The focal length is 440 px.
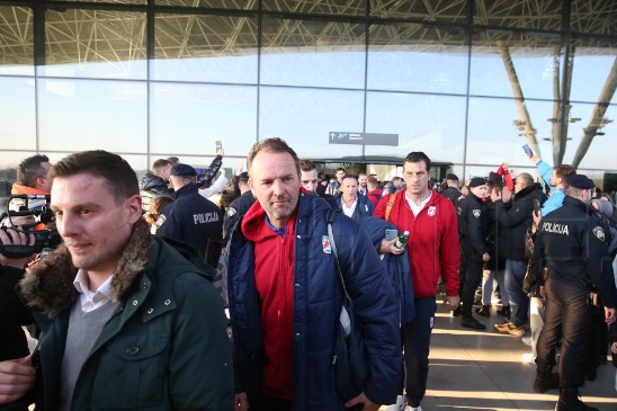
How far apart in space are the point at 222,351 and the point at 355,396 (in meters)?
0.96

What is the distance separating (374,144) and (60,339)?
12.6 m

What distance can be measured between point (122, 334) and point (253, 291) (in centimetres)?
88

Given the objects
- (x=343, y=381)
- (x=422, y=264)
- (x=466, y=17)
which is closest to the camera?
(x=343, y=381)

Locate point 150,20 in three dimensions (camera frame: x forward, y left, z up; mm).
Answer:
(13547, 4621, 5456)

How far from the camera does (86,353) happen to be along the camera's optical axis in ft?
5.10

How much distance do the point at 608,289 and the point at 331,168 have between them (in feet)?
33.2

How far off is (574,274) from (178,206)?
4048 mm

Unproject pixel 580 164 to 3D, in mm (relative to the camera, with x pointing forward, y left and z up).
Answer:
(13466, -8867, 1319)

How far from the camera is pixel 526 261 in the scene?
6.36 metres

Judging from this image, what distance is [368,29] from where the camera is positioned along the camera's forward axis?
44.4 feet

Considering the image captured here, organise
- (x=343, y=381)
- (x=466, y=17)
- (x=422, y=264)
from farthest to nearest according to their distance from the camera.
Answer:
(x=466, y=17), (x=422, y=264), (x=343, y=381)

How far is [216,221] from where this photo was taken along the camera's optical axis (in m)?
4.89

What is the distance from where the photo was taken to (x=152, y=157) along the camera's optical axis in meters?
13.7

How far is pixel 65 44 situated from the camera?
1356 centimetres

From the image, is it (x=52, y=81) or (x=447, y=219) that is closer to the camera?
(x=447, y=219)

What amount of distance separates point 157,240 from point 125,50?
13650 mm

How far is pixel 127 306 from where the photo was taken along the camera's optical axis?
143 centimetres

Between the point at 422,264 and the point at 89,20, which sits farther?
the point at 89,20

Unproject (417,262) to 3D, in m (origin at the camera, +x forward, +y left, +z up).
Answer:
(3.82, -0.98, -0.52)

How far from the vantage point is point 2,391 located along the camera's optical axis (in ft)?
5.02

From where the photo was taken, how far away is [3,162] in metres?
13.6
